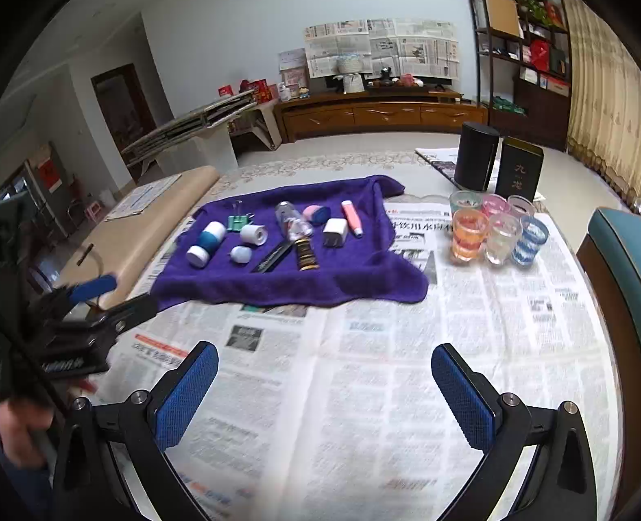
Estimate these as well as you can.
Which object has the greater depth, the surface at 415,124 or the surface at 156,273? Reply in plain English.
The farther one is the surface at 415,124.
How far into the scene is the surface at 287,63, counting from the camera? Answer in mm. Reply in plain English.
It's roughly 1828 millimetres from the lens.
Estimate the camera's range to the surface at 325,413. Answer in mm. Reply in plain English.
Around 191 millimetres.
